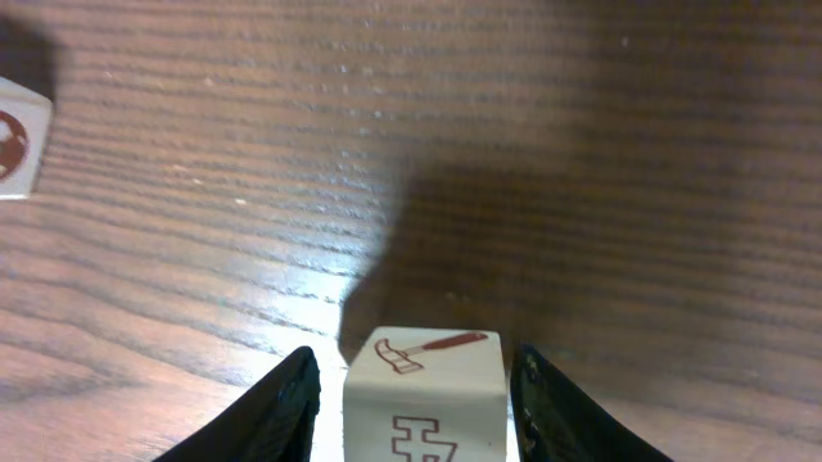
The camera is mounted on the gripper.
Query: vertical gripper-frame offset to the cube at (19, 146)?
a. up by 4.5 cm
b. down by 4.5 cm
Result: a
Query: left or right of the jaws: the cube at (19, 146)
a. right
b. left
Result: b
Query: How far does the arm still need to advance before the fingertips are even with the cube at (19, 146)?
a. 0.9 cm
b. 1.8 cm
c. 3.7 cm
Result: c
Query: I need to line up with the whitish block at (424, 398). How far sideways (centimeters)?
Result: Right by 0.4 cm.
